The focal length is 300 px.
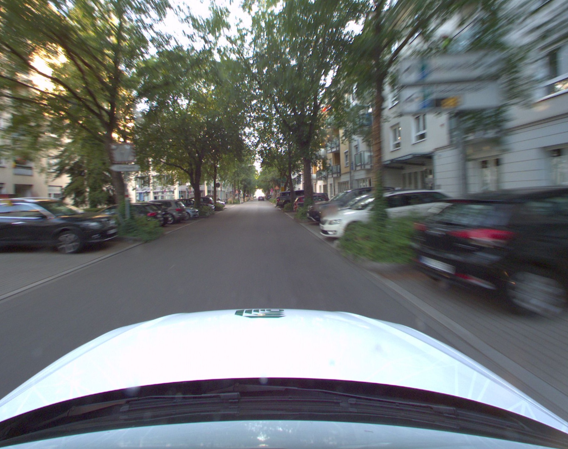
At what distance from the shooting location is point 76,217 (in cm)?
863

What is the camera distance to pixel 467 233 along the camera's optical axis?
4152 millimetres

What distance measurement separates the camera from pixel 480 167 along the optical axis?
12.9 metres

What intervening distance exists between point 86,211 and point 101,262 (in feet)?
12.0

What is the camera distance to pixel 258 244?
31.5 feet

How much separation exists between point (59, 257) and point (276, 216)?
1624 cm

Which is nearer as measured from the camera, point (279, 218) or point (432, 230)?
point (432, 230)

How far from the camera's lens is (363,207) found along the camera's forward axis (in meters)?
10.3

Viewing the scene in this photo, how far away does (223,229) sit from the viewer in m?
14.4

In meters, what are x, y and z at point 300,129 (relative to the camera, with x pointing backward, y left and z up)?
(-17.33, -0.89, 5.48)

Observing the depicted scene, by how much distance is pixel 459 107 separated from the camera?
589 cm

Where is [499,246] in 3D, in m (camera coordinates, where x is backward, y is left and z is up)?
(-3.86, -2.51, -0.23)

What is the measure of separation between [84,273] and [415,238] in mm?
6786

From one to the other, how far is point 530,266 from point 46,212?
11.2m

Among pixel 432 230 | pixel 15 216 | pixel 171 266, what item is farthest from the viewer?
pixel 15 216

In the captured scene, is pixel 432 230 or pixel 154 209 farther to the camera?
pixel 154 209

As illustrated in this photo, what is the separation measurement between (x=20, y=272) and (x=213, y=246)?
15.8 ft

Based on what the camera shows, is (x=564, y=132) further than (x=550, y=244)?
Yes

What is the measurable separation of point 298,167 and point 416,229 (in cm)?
3273

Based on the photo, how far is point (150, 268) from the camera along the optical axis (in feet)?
21.7

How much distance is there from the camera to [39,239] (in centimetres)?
839

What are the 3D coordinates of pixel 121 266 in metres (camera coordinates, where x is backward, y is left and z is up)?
(-6.99, 3.94, -0.98)

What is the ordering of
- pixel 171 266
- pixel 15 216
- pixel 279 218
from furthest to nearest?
pixel 279 218 → pixel 15 216 → pixel 171 266
